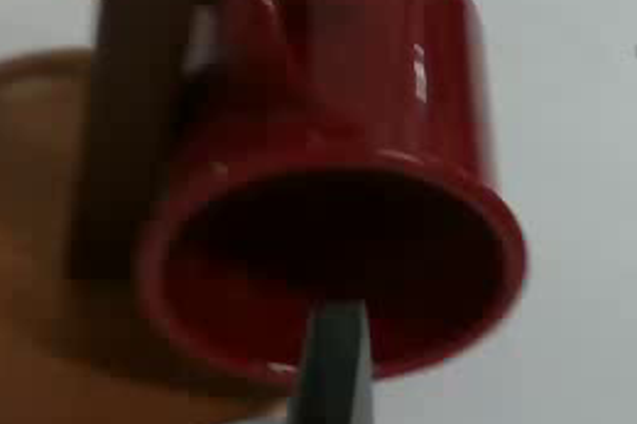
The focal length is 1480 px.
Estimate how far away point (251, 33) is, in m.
0.334
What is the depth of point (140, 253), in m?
0.361
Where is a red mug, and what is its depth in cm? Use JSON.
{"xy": [358, 221], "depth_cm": 44.4}
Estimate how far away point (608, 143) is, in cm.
54.9
